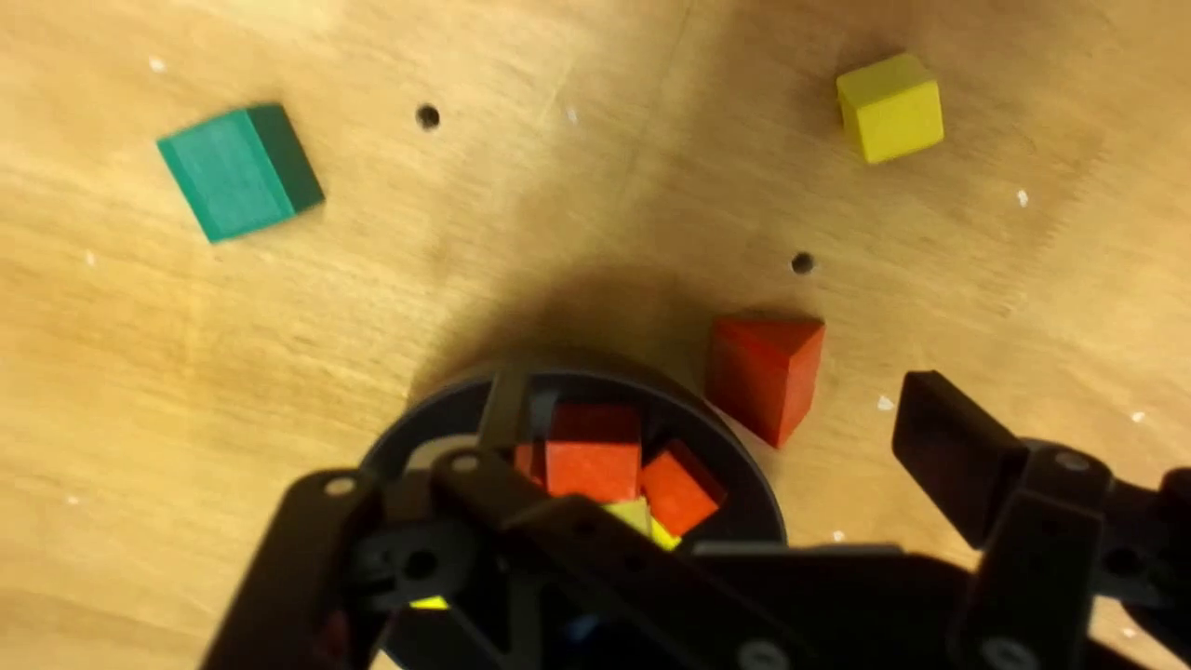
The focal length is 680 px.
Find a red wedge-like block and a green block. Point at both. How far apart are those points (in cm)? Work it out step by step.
Red wedge-like block: pixel (766, 377), depth ≈ 26.0 cm
Green block: pixel (234, 176), depth ≈ 24.6 cm
Difference in the image plane ≈ 20.9 cm
Depth difference = 26.0 − 24.6 = 1.4 cm
Distance = √(difference in the image plane² + depth difference²) = √(20.9² + 1.4²) = 20.9 cm
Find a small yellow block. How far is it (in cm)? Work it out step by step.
Location: (894, 109)
Opposite edges: (875, 62), (907, 154)
Size in the image = √((907 − 875)² + (154 − 62)²) = 97 px
Physical size ≈ 3.6 cm
Distance from the camera = focal length × physical size / size in the image = 680 × 3.6 / 97 = 25.2 cm
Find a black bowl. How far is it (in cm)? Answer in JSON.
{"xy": [762, 488], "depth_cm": 25.9}
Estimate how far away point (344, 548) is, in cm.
9.4
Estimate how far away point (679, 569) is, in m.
0.08
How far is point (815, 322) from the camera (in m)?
0.29
